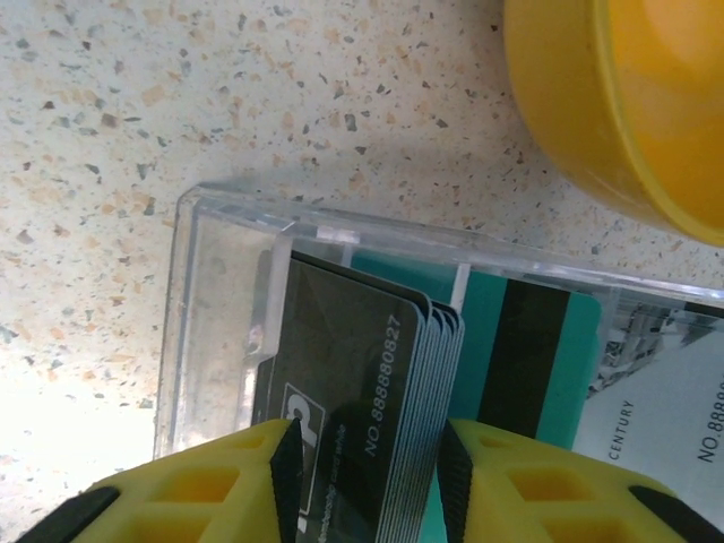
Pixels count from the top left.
- finger-to-yellow bowl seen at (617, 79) gap (cm): 8.2
